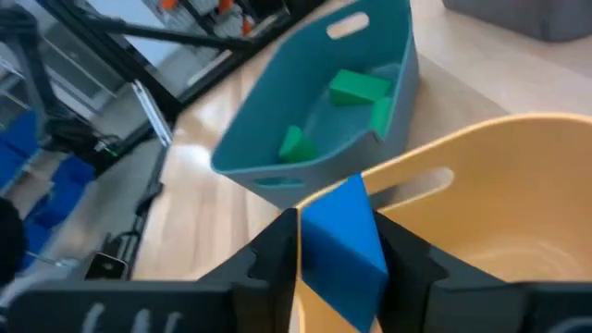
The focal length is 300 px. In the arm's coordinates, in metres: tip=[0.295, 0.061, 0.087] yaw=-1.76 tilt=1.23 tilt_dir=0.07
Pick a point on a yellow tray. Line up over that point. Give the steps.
Yellow tray: at (490, 176)
Spot straight below the gripper: (418, 303)
Error right in the picture ≈ 0.058 m
Error up in the picture ≈ 0.031 m
Picture right, in the arm's axes = (cos(yaw), sin(yaw)) = (cos(-1.76), sin(-1.76)) = (-0.188, -0.982)
Picture up, in the arm's axes = (-sin(yaw), cos(yaw)) = (0.982, -0.188)
Move = error right × picture right + error up × picture up = 0.058 × (-0.188, -0.982) + 0.031 × (0.982, -0.188) = (0.020, -0.063) m
New position = tip + move = (0.295, 0.061) + (0.020, -0.063) = (0.315, -0.002) m
Length of the move = √(0.020² + (-0.063)²) = 0.066 m
Lined up before moving (within 0.02 m)? 0.066 ≥ 0.02, so no
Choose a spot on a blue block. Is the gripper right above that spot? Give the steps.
Blue block: at (342, 248)
Spot straight below the gripper: (418, 303)
Error right in the picture ≈ 0.011 m, after correcting for the viewing angle (in raw pixels, the point is left of the landing spot)
Error up in the picture ≈ -0.022 m, after correcting for the viewing angle (in raw pixels, the point is above the landing spot)
Picture right, in the arm's axes = (cos(yaw), sin(yaw)) = (cos(-1.76), sin(-1.76)) = (-0.188, -0.982)
Picture up, in the arm's axes = (-sin(yaw), cos(yaw)) = (0.982, -0.188)
Move = error right × picture right + error up × picture up = 0.011 × (-0.188, -0.982) + (-0.022) × (0.982, -0.188) = (-0.024, -0.007) m
New position = tip + move = (0.295, 0.061) + (-0.024, -0.007) = (0.271, 0.054) m
Length of the move = √((-0.024)² + (-0.007)²) = 0.025 m
Lined up (within 0.02 m)? 0.025 ≥ 0.02, so no
